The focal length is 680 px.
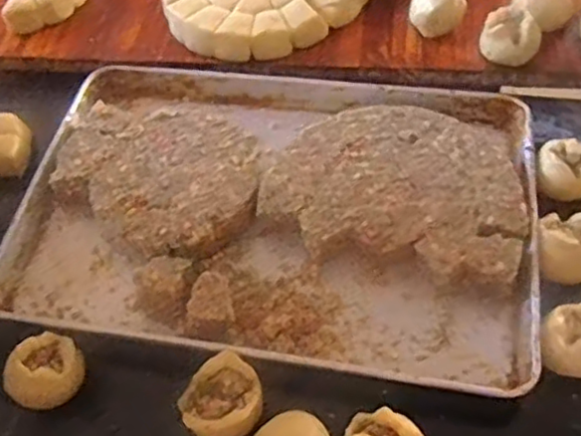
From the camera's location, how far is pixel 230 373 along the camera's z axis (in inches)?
26.36

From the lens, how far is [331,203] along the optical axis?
0.782 m

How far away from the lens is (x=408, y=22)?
3.143 feet

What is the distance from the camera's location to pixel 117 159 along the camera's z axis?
2.749 ft

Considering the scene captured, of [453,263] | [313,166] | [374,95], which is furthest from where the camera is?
[374,95]

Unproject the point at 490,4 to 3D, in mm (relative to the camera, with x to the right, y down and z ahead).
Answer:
(292, -311, 994)

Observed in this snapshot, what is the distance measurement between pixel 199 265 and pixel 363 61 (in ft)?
1.255

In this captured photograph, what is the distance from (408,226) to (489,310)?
12.8 centimetres

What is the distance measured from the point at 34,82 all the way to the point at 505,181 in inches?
28.36

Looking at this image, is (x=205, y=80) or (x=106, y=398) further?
(x=205, y=80)

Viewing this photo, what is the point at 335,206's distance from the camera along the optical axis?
0.780m

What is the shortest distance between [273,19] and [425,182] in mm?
335

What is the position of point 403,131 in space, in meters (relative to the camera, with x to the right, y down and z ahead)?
(0.139, -0.106, 0.837)

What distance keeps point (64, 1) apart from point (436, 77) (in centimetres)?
57.6

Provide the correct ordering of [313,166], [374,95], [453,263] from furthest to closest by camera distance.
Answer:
[374,95] → [313,166] → [453,263]

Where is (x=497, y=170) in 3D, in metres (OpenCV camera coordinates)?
(0.239, -0.054, 0.786)

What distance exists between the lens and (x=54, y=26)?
103.6 cm

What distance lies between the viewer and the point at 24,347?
70.2 centimetres

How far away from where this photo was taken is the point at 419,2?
930 mm

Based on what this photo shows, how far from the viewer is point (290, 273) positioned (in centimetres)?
79.3

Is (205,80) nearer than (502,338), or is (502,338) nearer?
(502,338)

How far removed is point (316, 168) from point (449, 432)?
1.069 feet
